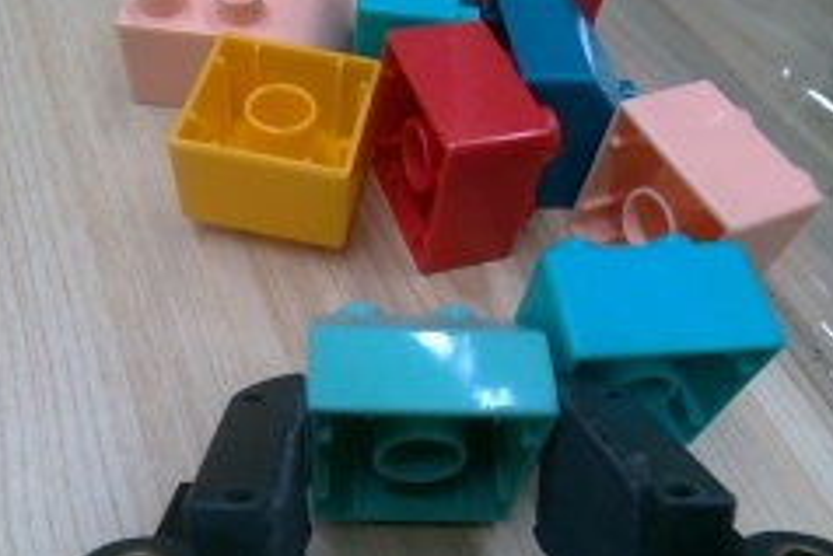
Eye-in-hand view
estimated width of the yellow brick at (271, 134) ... 33 mm
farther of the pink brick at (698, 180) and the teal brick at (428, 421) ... the pink brick
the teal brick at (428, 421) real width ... 27 mm
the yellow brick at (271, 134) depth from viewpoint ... 134 mm
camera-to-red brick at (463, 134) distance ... 123 mm
